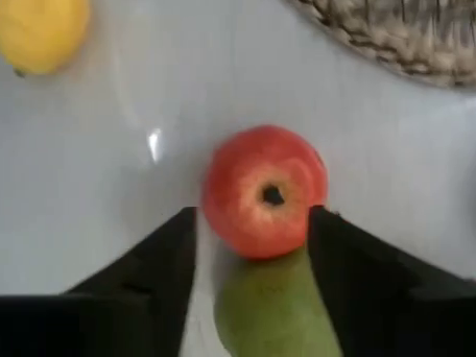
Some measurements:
The side of the gripper that the red apple @ (264, 190) is on is the right.
To be level with the green pear @ (267, 310), the gripper must still advance 3.6 centimeters.
Depth aside, aligning with the green pear @ (267, 310) needs a move of 1.0 centimeters to the right and 6.9 centimeters down.
The red apple @ (264, 190) lies ahead of the gripper tips, along the gripper axis, by 7.4 centimeters.
